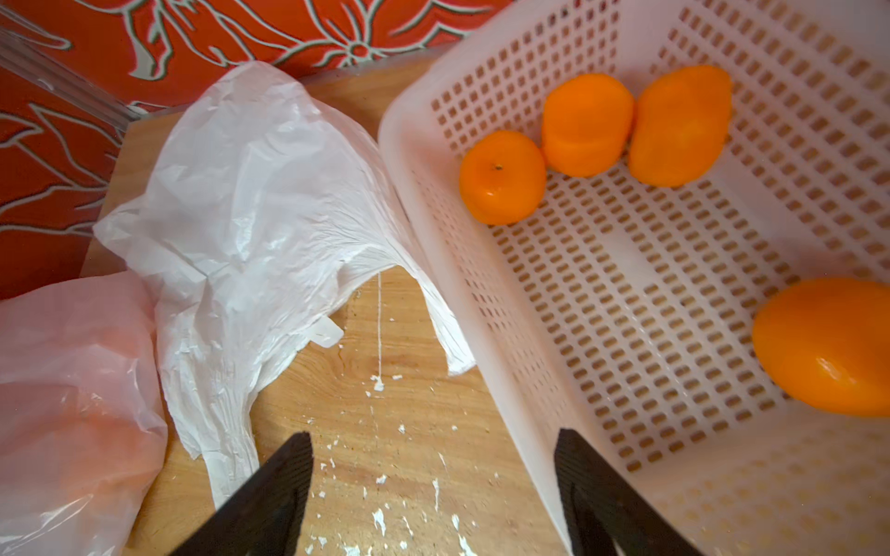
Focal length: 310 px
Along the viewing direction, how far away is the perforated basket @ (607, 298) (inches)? Close to 10.3 in.
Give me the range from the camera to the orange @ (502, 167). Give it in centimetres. 25.8 cm.
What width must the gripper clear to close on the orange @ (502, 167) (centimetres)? About 7.3 cm, judging by the image.
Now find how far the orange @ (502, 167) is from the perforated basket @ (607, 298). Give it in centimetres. Roughly 13.6 cm in a straight line.
